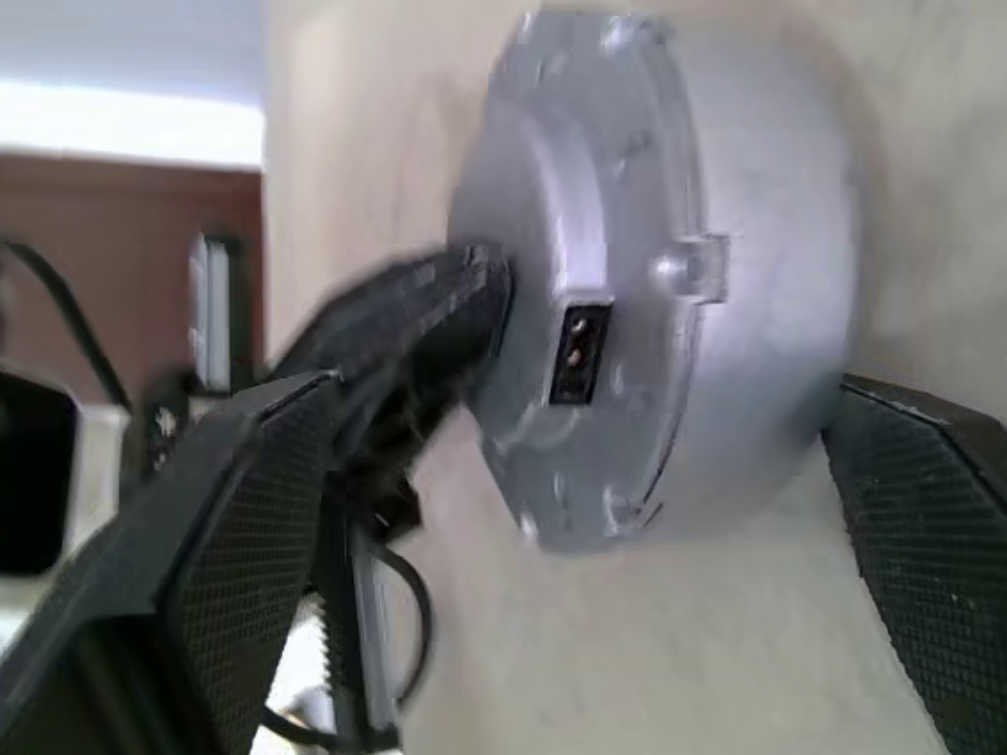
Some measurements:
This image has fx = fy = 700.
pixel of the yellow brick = Can't see any yellow brick.
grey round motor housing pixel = [757, 203]
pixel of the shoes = Not in the image.
